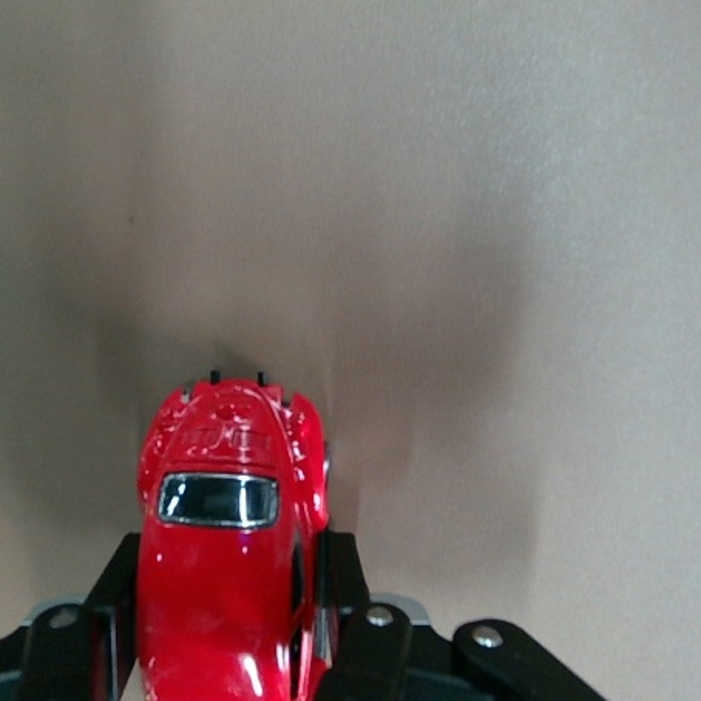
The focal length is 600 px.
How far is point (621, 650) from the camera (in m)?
0.148
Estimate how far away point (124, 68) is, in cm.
14.5
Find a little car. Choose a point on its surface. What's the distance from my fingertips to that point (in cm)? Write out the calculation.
Where the fingertips would meet: pixel (237, 564), depth ≈ 16.4 cm
Little car: pixel (233, 467), depth ≈ 12.5 cm
Ahead = object depth − fingertip depth = 12.5 − 16.4 = -3.9 cm
Right of the fingertips ≈ 0.2 cm
Down from the fingertips ≈ -3.5 cm
Distance = √(ahead² + right² + down²) = √((-3.9)² + 0.2² + (-3.5)²) = 5.2 cm
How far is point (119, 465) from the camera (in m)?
0.167
